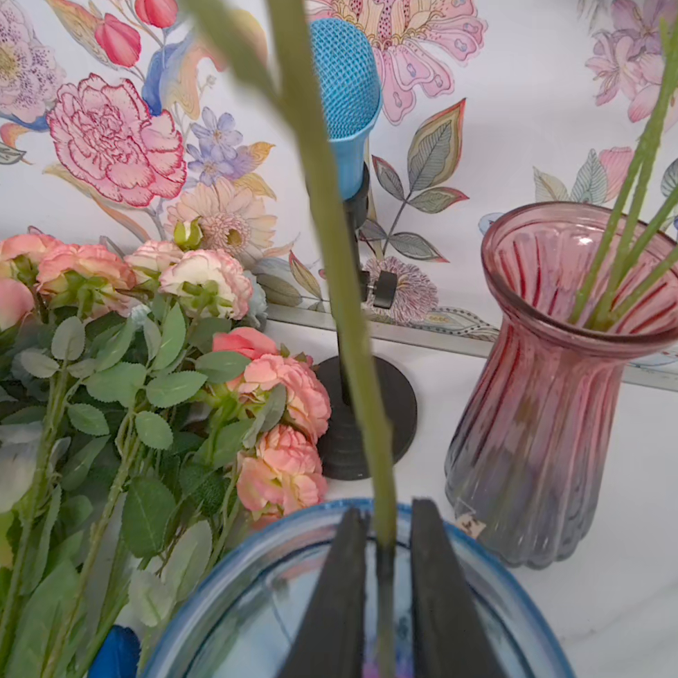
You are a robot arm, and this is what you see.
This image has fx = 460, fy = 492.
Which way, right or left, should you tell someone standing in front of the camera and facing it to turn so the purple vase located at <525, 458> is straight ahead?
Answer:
Left
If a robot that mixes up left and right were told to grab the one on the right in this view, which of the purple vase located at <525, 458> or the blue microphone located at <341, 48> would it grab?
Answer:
The blue microphone
